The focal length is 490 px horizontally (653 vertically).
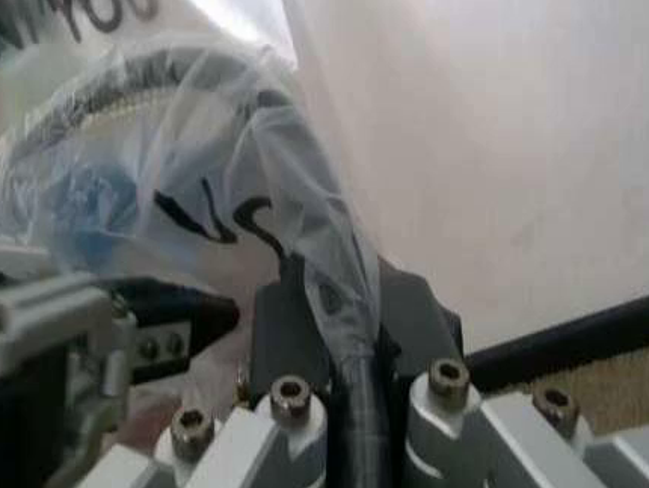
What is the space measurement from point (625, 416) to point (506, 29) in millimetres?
331

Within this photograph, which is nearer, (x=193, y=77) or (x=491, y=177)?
(x=193, y=77)

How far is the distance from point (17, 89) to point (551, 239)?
47.3 cm

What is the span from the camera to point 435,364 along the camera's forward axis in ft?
0.29

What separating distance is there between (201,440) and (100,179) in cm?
11.1

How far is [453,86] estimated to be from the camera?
0.40 metres

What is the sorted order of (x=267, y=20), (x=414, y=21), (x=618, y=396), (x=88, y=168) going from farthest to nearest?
1. (x=618, y=396)
2. (x=414, y=21)
3. (x=267, y=20)
4. (x=88, y=168)

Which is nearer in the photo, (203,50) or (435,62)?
(203,50)

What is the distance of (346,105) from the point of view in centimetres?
39.5

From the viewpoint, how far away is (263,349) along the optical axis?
0.10 metres

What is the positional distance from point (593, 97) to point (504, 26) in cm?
9.7

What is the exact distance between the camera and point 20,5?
0.32 meters

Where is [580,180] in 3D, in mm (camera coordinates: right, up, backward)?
(224, 41, -456)

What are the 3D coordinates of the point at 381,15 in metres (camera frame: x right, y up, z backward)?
(0.040, 0.125, -0.368)

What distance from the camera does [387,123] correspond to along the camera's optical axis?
0.41 meters

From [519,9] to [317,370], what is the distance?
1.158 feet

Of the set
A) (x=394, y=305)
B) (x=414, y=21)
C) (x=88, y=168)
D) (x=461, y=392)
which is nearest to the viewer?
(x=461, y=392)

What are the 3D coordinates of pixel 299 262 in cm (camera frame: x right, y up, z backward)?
(-0.6, -0.3, -11.0)

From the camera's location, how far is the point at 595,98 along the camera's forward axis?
421 mm

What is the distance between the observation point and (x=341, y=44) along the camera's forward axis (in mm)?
374

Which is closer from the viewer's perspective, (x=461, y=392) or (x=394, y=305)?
(x=461, y=392)

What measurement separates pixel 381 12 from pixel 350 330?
302 millimetres

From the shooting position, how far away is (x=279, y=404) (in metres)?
0.08
